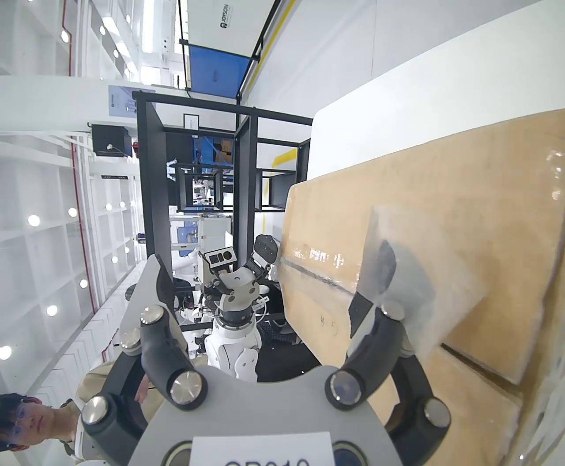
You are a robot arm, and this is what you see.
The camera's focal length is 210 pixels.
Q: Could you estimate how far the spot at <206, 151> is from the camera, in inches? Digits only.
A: 125.2
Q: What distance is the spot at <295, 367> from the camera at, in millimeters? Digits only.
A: 903
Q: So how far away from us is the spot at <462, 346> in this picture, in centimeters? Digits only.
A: 11.8
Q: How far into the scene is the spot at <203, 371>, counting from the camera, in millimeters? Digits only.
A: 64
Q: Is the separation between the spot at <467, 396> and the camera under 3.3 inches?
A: no
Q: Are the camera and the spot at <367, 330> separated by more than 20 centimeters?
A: no
